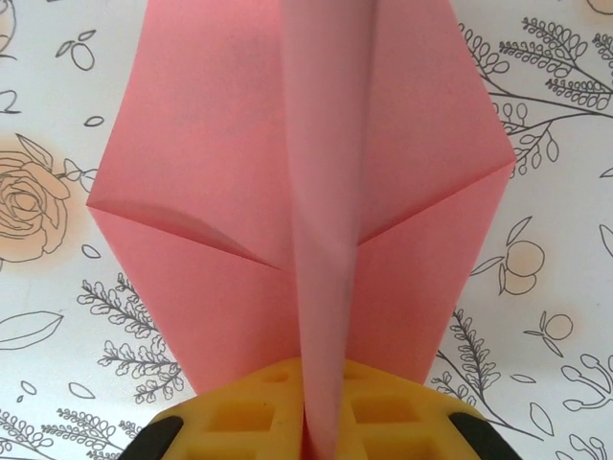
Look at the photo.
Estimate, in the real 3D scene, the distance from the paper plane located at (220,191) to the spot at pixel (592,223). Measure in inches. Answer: 3.4 inches
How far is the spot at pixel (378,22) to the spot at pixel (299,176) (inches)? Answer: 1.4 inches
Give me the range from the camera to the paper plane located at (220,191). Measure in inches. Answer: 3.2 inches
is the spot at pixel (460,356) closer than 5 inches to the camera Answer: Yes
